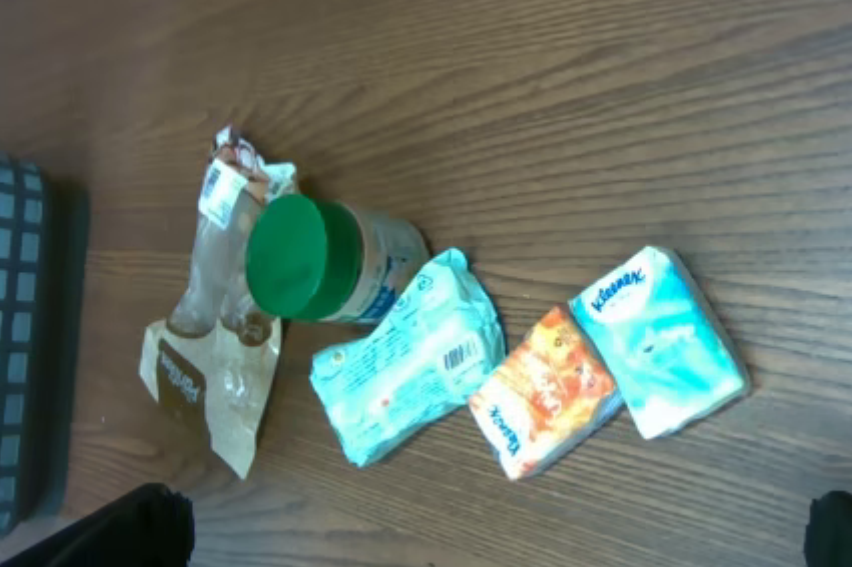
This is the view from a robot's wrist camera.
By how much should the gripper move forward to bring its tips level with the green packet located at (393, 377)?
9.5 inches

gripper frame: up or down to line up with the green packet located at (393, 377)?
down

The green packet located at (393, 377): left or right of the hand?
left

